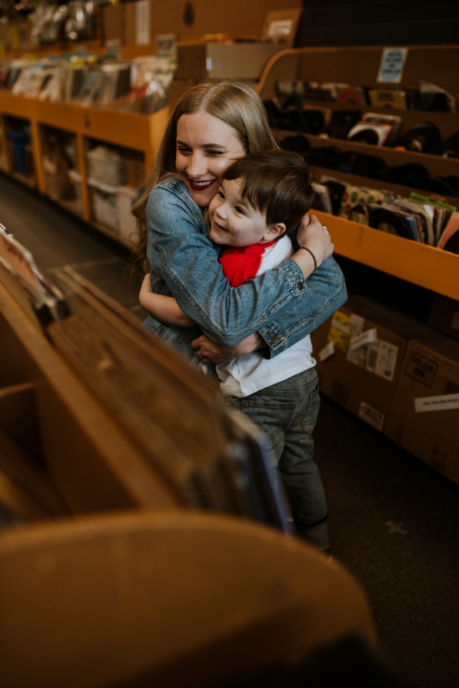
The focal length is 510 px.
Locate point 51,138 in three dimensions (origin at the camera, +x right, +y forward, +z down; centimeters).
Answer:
(-174, 495, -201)

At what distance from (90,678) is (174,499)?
7.0 inches

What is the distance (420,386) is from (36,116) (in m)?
4.54

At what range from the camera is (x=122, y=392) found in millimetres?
536

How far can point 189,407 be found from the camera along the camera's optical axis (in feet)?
1.49

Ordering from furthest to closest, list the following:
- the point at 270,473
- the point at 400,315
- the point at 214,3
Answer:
the point at 214,3, the point at 400,315, the point at 270,473

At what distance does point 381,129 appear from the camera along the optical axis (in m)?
2.18

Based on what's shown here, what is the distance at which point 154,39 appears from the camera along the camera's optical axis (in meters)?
4.42

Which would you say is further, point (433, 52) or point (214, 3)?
point (214, 3)

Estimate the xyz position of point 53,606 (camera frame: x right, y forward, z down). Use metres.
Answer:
(-0.14, 0.40, 0.21)

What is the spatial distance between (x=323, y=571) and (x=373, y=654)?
96mm

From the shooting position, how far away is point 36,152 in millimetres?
5117

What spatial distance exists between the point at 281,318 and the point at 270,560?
2.29 ft

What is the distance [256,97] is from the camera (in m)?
1.13

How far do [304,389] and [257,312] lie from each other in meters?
0.28

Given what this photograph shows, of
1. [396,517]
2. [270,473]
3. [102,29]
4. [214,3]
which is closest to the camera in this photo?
[270,473]

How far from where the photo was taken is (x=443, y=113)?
6.73ft

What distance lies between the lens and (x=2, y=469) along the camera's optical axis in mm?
641

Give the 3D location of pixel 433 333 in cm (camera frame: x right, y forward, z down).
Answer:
(74, 183, -4)

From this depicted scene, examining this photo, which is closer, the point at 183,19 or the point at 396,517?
the point at 396,517

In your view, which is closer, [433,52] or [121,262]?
[433,52]

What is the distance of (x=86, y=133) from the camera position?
389 cm

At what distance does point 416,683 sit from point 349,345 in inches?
44.2
